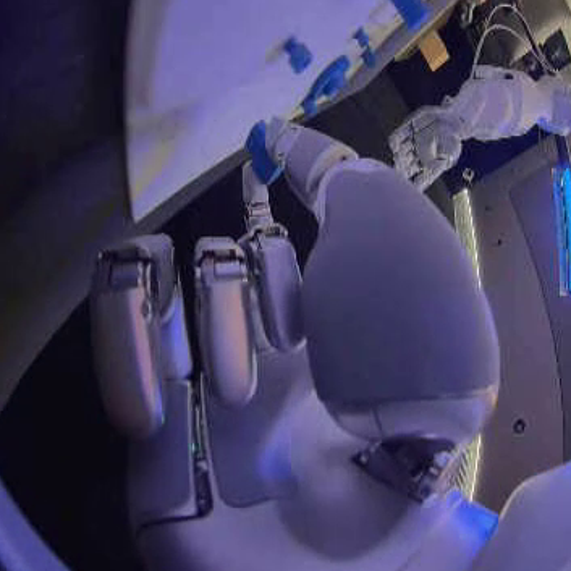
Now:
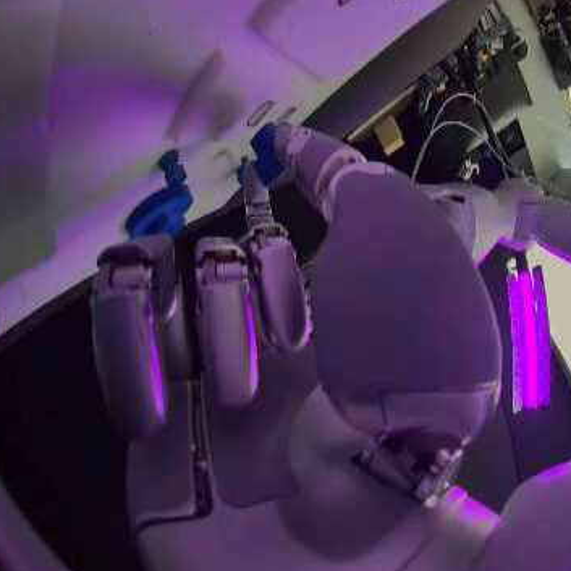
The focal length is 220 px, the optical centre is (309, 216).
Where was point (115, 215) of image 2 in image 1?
[318, 69]
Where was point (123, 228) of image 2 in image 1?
[309, 86]
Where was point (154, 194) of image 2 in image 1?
[336, 60]
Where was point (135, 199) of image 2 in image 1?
[330, 60]
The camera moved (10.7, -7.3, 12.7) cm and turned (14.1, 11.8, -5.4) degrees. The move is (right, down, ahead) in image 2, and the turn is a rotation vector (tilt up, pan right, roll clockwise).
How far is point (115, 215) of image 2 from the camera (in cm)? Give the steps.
Same point in image 1: (318, 69)
Lens distortion: too large to triangulate
Depth by eye ≈ 12.0 cm
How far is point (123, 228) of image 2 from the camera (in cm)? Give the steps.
Same point in image 1: (309, 86)
Lens distortion: too large to triangulate
Depth by eye ≈ 14.3 cm
